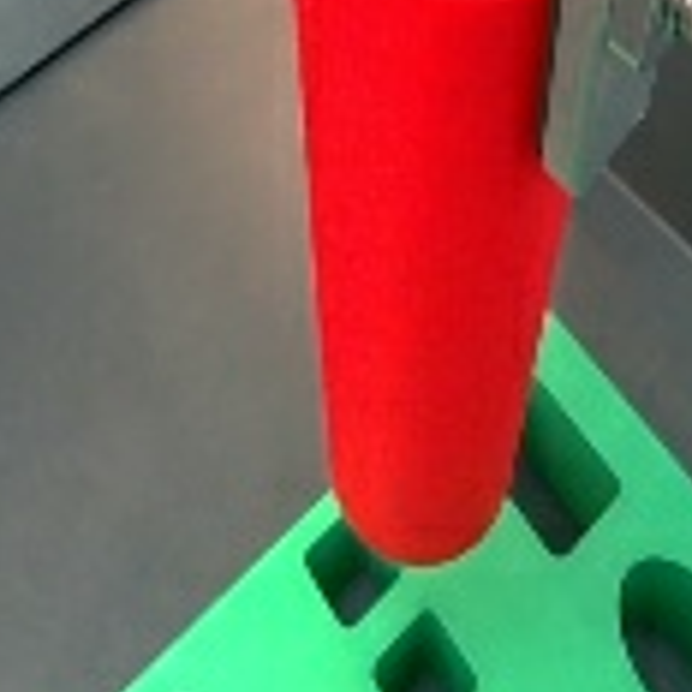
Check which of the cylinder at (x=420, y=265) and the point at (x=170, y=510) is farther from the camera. The point at (x=170, y=510).
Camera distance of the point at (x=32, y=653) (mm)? Approximately 388 millimeters.
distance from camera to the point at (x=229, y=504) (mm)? Approximately 407 millimeters.
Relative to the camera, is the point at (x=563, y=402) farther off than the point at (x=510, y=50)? Yes.
